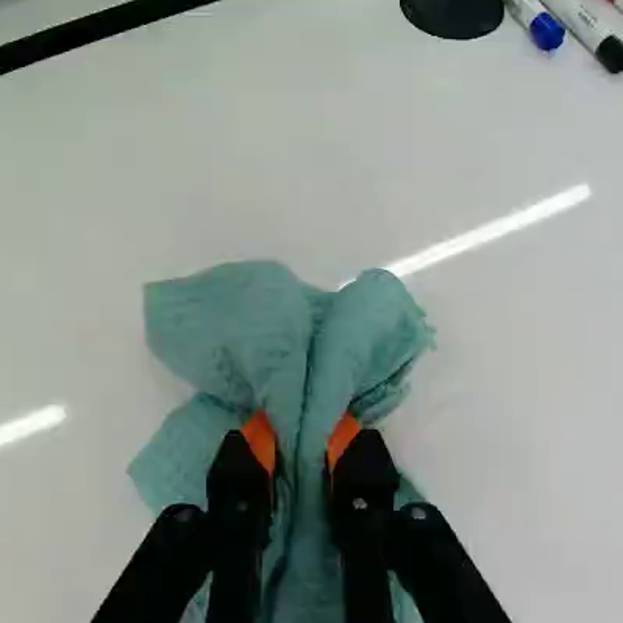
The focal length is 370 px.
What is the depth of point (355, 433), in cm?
14.1
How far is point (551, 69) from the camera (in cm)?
29.6
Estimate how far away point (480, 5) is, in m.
0.32
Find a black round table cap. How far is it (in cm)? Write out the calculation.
Location: (455, 7)
Edges: (400, 6), (501, 6)
Span in pixels = 501 − 400 = 101 px
Actual span ≈ 8.9 cm
Distance = focal length × actual span ÷ span in pixels = 370 × 8.9 ÷ 101 = 32.6 cm
